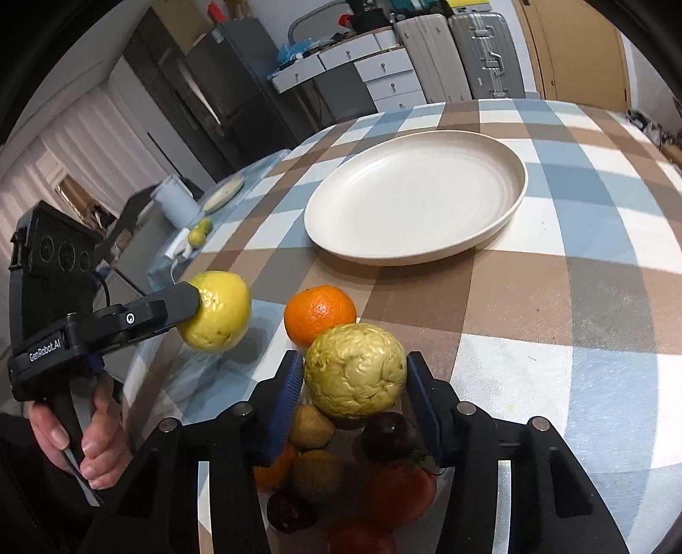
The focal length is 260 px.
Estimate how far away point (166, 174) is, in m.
2.53
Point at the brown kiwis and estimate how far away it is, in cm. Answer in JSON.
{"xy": [310, 426], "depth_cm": 11.5}
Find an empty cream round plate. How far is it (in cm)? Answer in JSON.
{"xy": [426, 252], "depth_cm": 14.4}
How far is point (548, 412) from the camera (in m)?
0.09
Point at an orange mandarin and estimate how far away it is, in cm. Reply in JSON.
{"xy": [319, 313], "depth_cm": 14.2}
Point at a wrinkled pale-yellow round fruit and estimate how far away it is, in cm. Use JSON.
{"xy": [356, 371], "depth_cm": 10.4}
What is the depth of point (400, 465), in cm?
9.0
